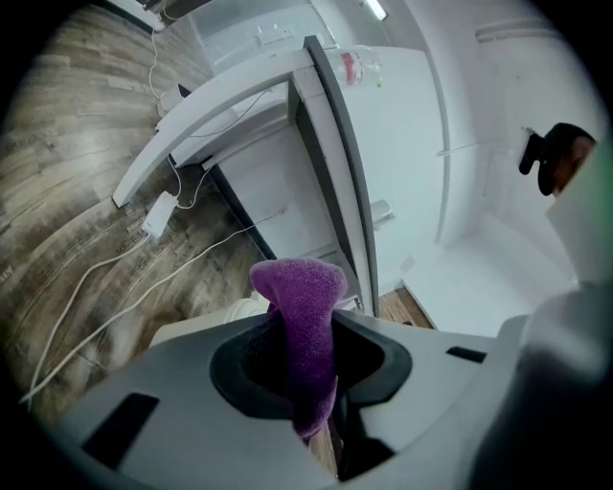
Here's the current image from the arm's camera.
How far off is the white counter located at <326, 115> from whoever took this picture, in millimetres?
Approximately 261 mm.
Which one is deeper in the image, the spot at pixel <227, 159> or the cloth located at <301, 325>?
The spot at pixel <227, 159>.
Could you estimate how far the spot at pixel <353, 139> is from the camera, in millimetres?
Approximately 276 mm.
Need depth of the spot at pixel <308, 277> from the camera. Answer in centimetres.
Approximately 9.3 cm.
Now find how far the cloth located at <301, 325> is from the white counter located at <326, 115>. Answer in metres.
Approximately 0.381 m.
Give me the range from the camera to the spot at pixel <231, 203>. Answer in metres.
Approximately 1.061 m.
